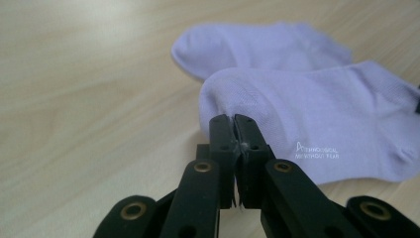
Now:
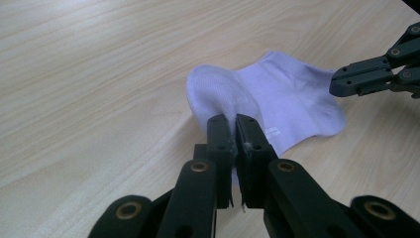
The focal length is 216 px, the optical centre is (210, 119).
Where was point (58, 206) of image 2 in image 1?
[110, 119]
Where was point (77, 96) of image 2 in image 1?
[128, 47]
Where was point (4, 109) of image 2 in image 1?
[75, 49]
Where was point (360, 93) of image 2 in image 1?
moved
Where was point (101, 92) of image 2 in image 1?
[147, 47]
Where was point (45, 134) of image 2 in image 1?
[103, 69]
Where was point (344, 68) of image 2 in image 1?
moved
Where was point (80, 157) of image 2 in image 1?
[128, 88]
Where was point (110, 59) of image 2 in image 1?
[155, 25]
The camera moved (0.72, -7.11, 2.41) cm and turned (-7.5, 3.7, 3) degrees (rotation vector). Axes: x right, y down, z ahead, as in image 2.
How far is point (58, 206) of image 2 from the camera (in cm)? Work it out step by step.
Same point in image 1: (110, 119)
Lens distortion: small
With the camera's turn undone = (110, 119) rotated by (7.5, -3.7, -3) degrees = (91, 96)
Disparity in y = 96 - 206 = -110 px
Pixels from centre = 96 - 119 = -23 px
Depth = (focal length × move down - pixels from centre × move ahead) / disparity = (216 × (-7.11) - (-23) × 2.41) / (-110) = (-1535.76 - (-55.43)) / (-110) = -1480.33 / (-110) = 13.5 cm
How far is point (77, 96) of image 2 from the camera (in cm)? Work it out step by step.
Same point in image 1: (128, 47)
Lens distortion: small
With the camera's turn undone = (128, 47) rotated by (7.5, -3.7, -3) degrees = (102, 17)
Disparity in y = 17 - 96 = -79 px
Pixels from centre = 17 - 119 = -102 px
Depth = (focal length × move down - pixels from centre × move ahead) / disparity = (216 × (-7.11) - (-102) × 2.41) / (-79) = (-1535.76 - (-245.82)) / (-79) = -1289.94 / (-79) = 16.3 cm
